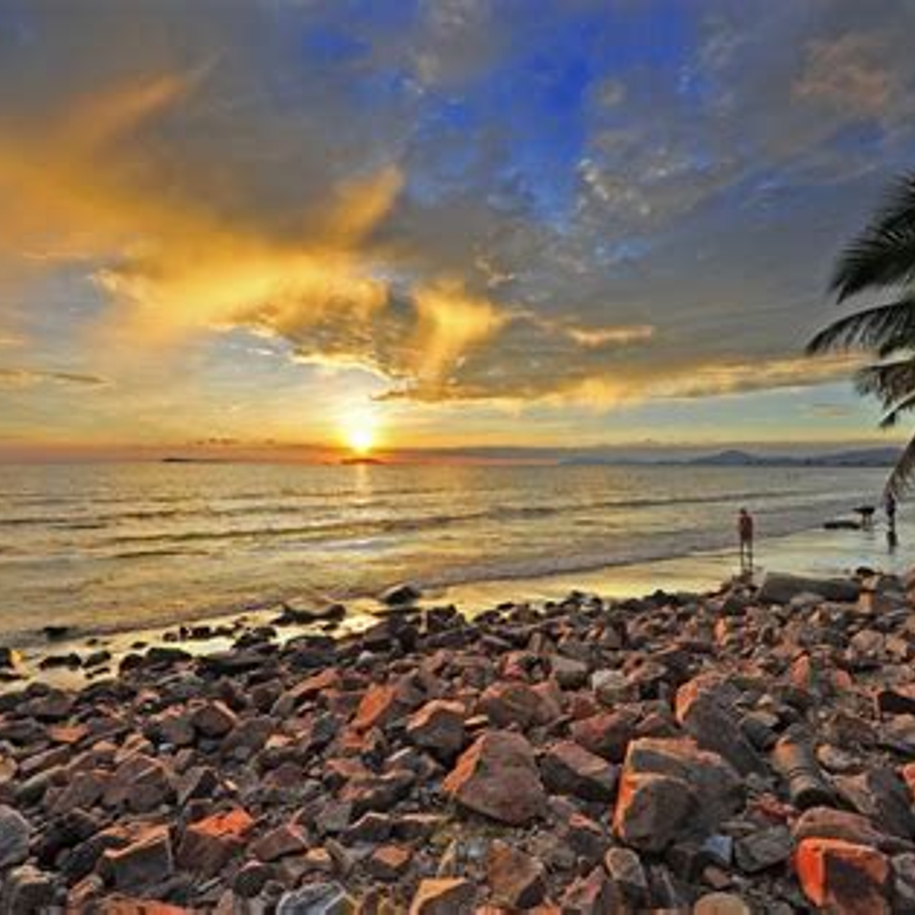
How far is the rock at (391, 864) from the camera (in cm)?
332.4
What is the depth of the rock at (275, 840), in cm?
356.8
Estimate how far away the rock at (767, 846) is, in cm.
300.6
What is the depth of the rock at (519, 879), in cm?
296.9
